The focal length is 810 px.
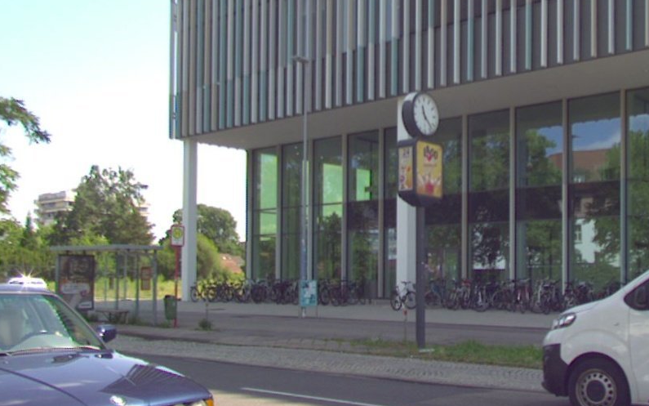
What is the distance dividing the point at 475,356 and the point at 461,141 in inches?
797

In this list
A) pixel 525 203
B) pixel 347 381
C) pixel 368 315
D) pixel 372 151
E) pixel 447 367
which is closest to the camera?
pixel 347 381

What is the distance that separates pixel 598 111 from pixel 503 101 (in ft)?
14.7

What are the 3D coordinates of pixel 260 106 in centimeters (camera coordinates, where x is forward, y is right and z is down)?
(3707, -279, -415)

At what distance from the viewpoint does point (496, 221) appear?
110ft

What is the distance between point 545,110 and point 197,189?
60.1 ft

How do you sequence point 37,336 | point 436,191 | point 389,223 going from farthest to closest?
1. point 389,223
2. point 436,191
3. point 37,336

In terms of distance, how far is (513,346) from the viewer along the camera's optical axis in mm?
16221

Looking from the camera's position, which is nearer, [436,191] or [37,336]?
[37,336]

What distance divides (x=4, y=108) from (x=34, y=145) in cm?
247

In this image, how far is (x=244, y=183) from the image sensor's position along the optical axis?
45404 millimetres

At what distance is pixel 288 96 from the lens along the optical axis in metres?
35.9

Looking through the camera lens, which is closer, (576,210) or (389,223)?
(576,210)

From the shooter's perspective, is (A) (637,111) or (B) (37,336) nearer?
(B) (37,336)

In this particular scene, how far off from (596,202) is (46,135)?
2940 cm

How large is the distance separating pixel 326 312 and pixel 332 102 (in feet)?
28.0

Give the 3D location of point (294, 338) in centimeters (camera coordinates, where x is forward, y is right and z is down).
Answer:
(2105, -75, 343)

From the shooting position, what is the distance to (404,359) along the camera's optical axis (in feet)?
52.4

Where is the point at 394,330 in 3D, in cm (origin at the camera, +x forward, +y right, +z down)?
(2254, 199, 346)

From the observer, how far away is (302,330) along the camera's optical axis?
23387 mm

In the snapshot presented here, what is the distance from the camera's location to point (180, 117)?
42.1 meters

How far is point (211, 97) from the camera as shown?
3994 centimetres

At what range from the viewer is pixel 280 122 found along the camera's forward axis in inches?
1437
